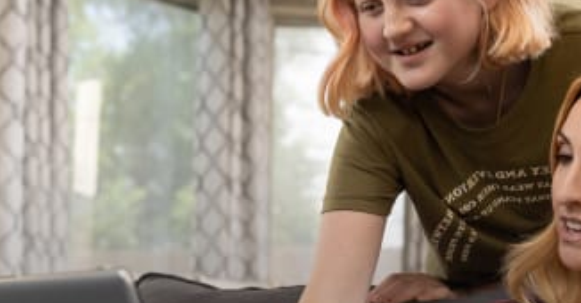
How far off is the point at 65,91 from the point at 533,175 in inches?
132

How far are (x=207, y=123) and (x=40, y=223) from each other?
4.04 ft

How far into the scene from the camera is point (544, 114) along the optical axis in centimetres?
183

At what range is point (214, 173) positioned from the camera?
19.0ft

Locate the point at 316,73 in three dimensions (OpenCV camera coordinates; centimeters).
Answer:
(12, -36, 641)

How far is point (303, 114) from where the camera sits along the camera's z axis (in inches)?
250

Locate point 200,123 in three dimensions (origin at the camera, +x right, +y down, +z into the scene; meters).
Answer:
(-0.39, -0.12, 5.84)

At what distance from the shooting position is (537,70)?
185 centimetres

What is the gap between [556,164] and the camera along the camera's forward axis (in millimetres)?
1522

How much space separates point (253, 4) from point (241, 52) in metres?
0.22

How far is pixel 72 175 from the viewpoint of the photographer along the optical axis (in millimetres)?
5298

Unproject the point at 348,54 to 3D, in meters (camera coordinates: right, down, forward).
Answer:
(0.08, -0.13, 1.84)

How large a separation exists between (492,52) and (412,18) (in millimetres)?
113

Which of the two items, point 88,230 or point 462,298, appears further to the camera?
point 88,230

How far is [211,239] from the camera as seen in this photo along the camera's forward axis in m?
5.77

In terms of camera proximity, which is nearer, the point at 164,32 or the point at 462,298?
the point at 462,298

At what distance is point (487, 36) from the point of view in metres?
1.79

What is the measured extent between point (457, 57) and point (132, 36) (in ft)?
13.1

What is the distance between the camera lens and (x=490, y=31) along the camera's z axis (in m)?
1.79

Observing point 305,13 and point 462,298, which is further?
point 305,13

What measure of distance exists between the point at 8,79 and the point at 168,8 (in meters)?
1.63
